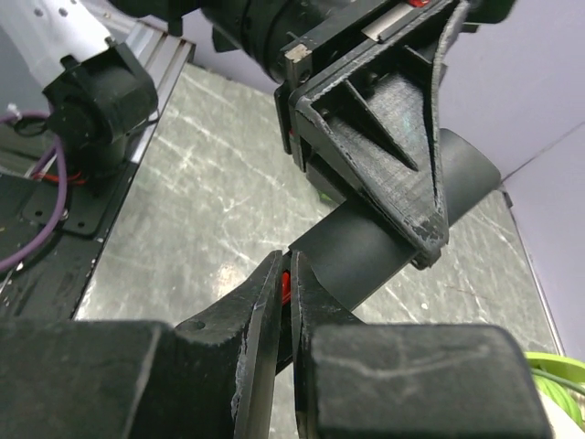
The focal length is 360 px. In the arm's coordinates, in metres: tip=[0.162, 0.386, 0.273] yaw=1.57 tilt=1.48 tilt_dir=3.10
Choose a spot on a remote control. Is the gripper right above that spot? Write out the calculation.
Remote control: at (366, 247)
Where the gripper would land: (283, 265)
Offset right in the image: about 0.029 m
Offset up in the image: about 0.005 m
Image right, in the arm's axes = (cos(yaw), sin(yaw)) = (cos(1.57), sin(1.57)) = (0.001, 1.000)
Image up, in the arm's axes = (-sin(yaw), cos(yaw)) = (-1.000, 0.001)
Move = offset right * image right + offset up * image up = 0.029 * (0.001, 1.000) + 0.005 * (-1.000, 0.001) = (-0.005, 0.029) m
Goal = tip + move = (0.162, 0.386) + (-0.005, 0.029) = (0.157, 0.415) m
Distance to move = sqrt((-0.005)^2 + 0.029^2) = 0.029 m
Lined up (within 0.02 m)? 0.029 >= 0.02, so no
